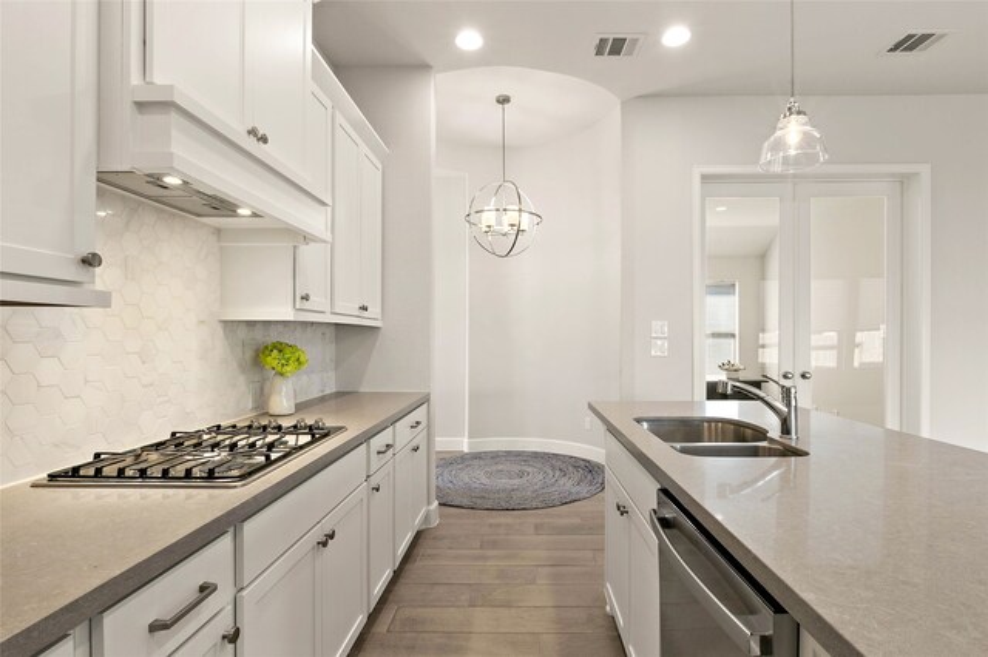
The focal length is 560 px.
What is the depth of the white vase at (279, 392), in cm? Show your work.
Opposite edges: (280, 375), (280, 416)
Real span ~ 17.8 cm
Span in pixels = 416 - 375 = 41 px
Depth = focal length * real span / span in pixels = 560 * 17.8 / 41 = 243.1 cm
